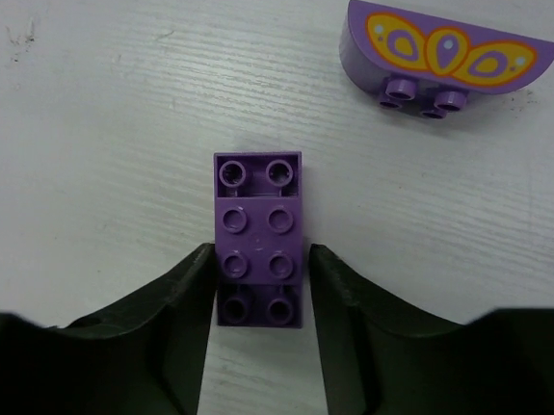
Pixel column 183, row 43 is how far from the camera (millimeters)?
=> About 150 mm.
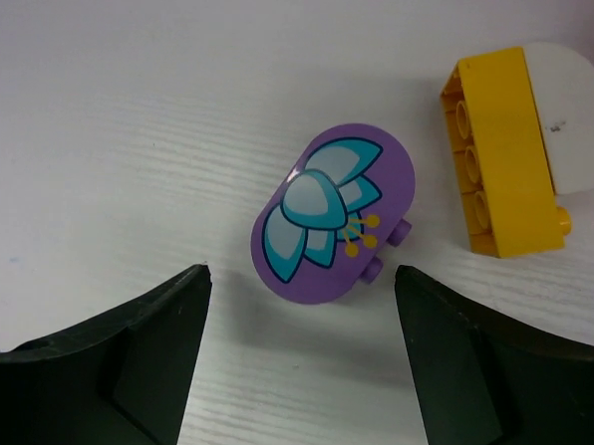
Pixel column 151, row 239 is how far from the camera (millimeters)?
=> About 169 mm.
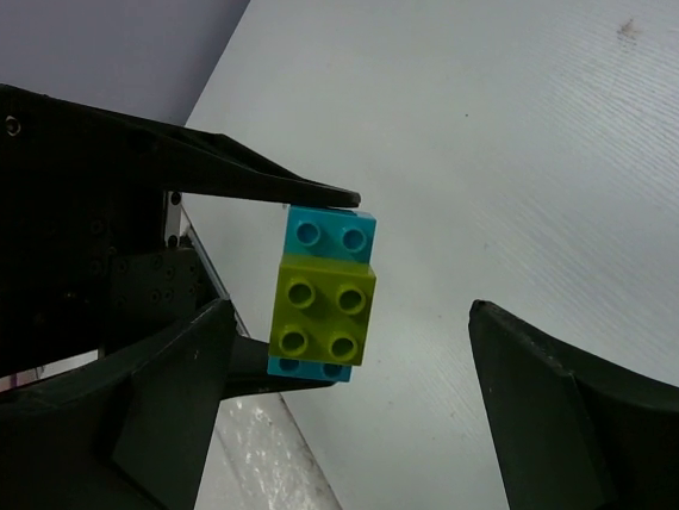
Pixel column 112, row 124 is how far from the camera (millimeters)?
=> About 147 mm.
